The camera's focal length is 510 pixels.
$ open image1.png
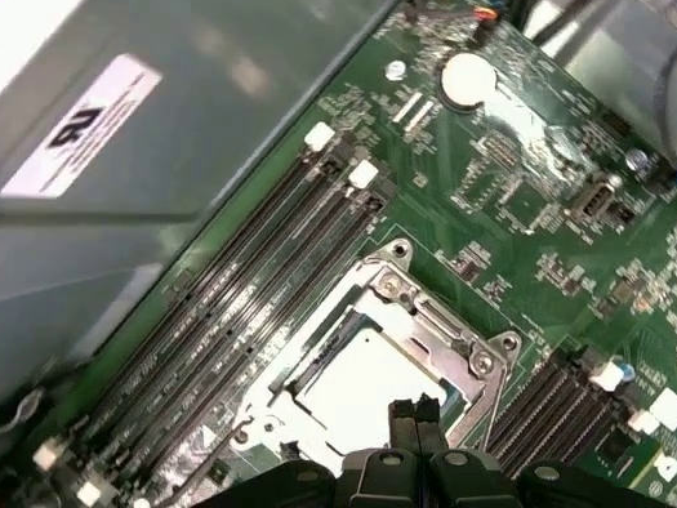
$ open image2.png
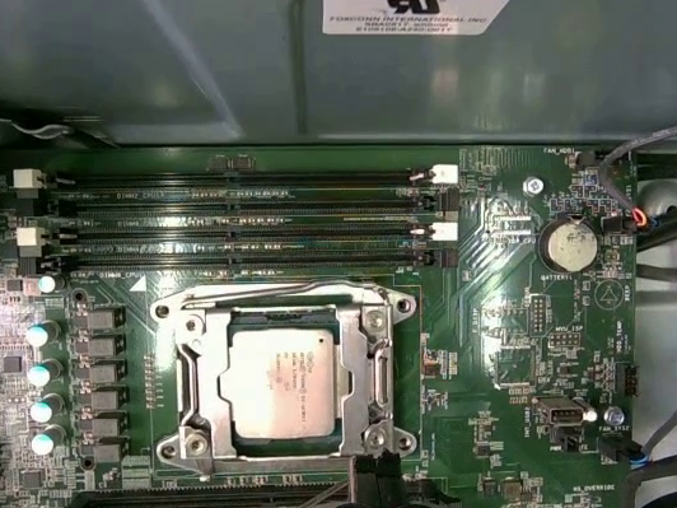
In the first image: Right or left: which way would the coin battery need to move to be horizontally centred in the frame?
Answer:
Left
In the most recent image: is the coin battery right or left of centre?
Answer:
Right
